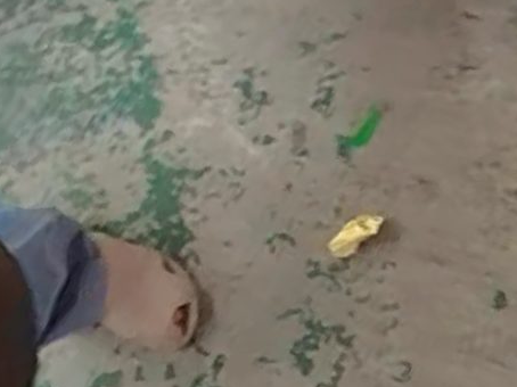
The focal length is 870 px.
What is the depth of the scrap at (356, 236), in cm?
107.6
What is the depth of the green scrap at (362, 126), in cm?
112.6
